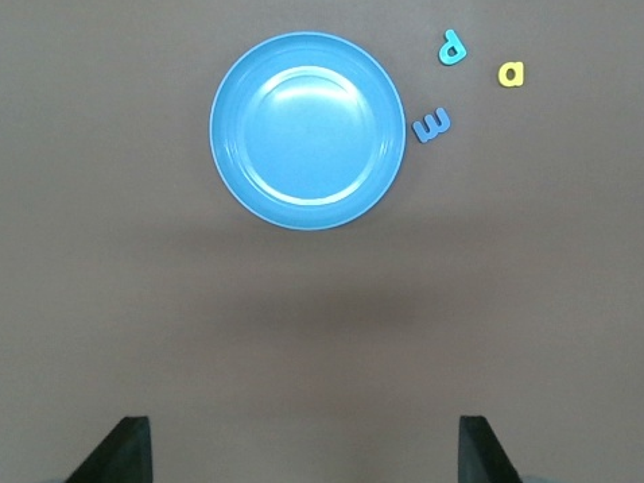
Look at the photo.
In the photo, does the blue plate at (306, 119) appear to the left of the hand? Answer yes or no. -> Yes
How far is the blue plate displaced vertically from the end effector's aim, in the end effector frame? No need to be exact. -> Up by 14 cm
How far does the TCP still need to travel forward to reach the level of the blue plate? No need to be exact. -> 39 cm
